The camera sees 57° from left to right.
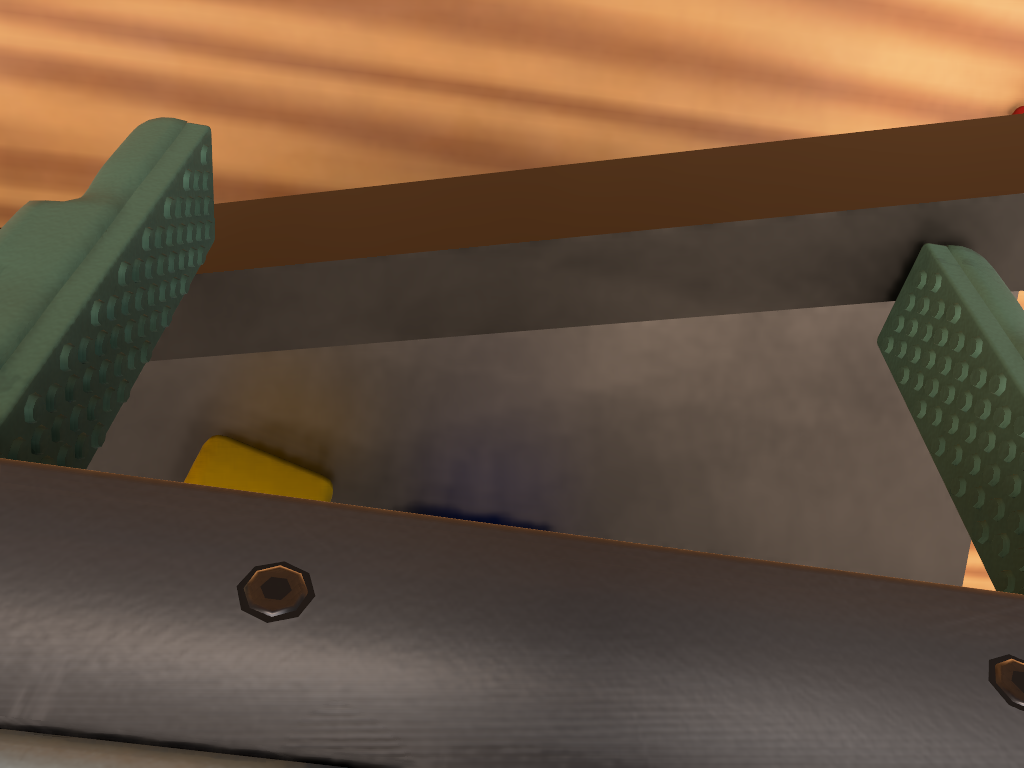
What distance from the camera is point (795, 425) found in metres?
0.203

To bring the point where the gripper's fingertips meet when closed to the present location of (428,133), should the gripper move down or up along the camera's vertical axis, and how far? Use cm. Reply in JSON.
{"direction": "up", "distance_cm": 5.5}

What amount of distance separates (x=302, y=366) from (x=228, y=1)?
0.413ft

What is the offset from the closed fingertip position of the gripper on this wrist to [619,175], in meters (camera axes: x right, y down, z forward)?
(0.011, -0.015, 0.021)

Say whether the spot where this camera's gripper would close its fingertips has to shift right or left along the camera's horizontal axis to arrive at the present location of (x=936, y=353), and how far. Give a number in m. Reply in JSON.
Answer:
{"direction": "right", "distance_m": 0.055}

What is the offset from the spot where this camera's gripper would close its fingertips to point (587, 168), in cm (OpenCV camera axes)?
(0.5, -1.7, 2.5)

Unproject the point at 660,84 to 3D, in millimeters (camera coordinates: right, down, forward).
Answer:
(46, -93, 291)

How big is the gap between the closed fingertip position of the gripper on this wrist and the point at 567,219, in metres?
0.012

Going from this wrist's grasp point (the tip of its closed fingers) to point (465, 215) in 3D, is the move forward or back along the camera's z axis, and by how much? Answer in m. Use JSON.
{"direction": "forward", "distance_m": 0.018}

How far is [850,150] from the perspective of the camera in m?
0.164

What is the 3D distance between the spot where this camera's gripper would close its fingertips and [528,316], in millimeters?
21

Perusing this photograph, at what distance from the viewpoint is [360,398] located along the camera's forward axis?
210mm

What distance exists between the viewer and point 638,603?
0.064 meters

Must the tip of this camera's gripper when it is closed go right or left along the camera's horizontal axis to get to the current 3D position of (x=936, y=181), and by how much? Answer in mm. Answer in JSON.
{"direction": "right", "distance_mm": 60}

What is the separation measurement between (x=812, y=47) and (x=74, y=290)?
0.250 m

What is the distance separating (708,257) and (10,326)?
0.105 m

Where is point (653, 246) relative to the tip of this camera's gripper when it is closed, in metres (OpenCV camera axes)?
(0.015, 0.000, 0.005)

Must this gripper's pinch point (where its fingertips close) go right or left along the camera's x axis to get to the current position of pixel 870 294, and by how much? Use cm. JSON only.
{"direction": "right", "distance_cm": 5.1}

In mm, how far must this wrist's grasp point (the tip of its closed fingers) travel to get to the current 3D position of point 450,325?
30

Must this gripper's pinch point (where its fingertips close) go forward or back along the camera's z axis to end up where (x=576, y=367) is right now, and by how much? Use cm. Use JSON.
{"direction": "forward", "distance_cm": 4.8}
